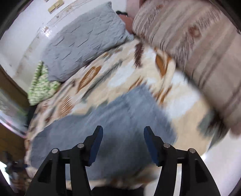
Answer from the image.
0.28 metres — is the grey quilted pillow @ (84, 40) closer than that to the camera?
No
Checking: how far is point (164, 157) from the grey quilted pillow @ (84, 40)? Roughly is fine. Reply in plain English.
The distance is about 0.64 metres.
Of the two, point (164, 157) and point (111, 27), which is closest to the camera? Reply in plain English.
Closer: point (164, 157)
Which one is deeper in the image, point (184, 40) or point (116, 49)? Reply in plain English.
Point (116, 49) is the more distant one.
